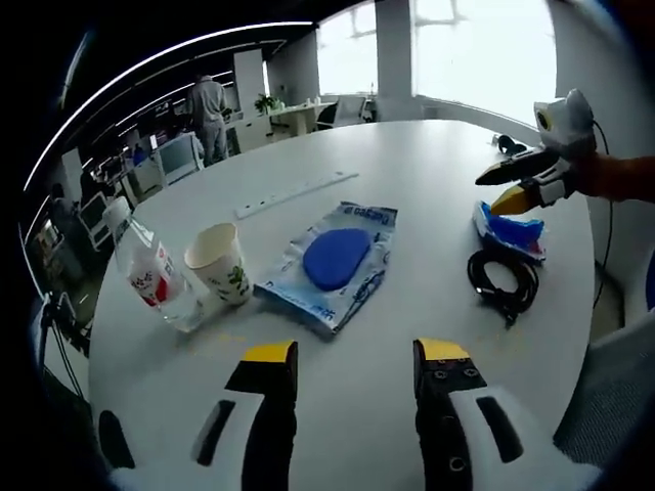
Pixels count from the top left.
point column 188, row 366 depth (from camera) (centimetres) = 16.9
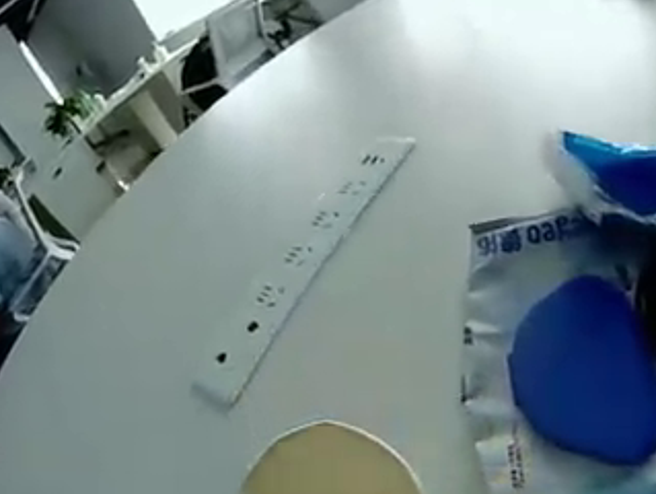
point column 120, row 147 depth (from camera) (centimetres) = 469.0
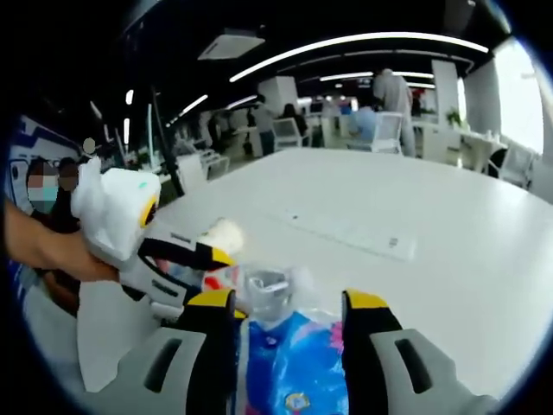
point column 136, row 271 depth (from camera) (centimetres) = 11.3
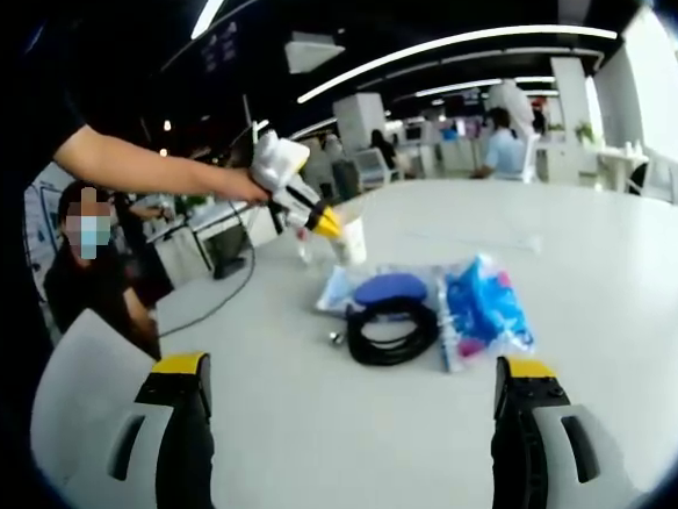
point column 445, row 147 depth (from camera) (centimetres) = 404.4
